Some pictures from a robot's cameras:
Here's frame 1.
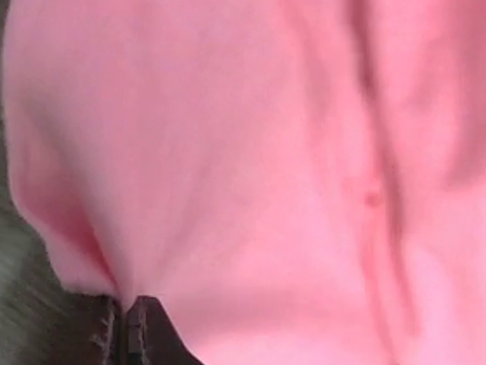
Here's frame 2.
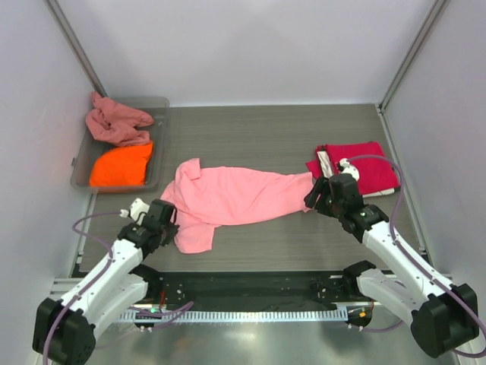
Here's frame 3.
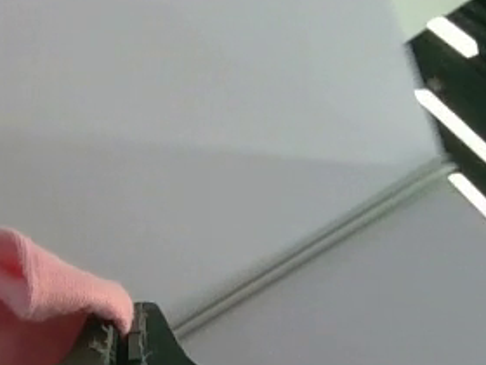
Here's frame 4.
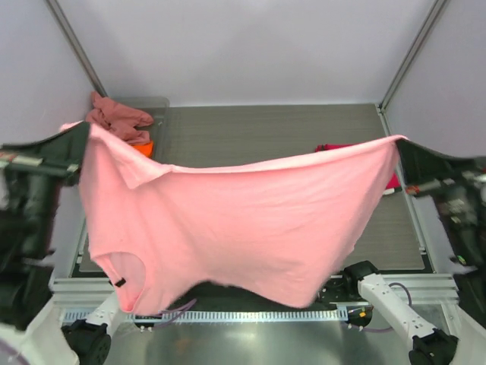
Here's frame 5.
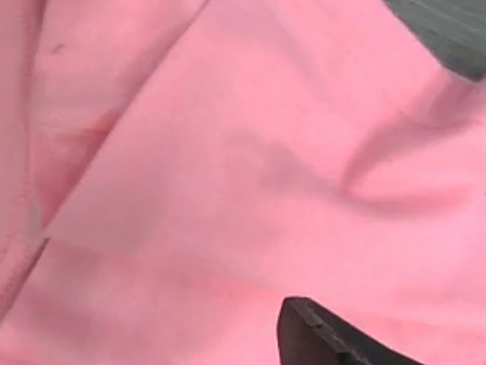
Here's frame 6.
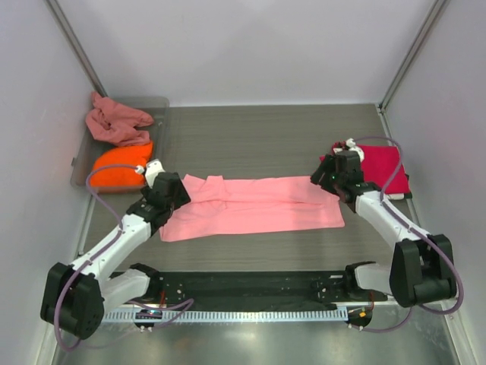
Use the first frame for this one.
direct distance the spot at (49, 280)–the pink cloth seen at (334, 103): 8.8 cm
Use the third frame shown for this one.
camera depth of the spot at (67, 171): 92.1 cm
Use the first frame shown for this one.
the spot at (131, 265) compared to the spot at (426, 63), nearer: the spot at (131, 265)
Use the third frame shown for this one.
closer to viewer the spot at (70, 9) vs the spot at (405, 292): the spot at (70, 9)
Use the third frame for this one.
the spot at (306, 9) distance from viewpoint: 93.0 cm
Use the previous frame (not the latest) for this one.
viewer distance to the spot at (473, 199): 24.6 cm
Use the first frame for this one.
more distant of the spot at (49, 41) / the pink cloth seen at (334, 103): the pink cloth seen at (334, 103)
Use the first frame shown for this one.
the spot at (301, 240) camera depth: 19.3 cm
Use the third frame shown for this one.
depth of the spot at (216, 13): 87.2 cm
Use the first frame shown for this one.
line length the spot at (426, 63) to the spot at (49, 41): 10.3 cm
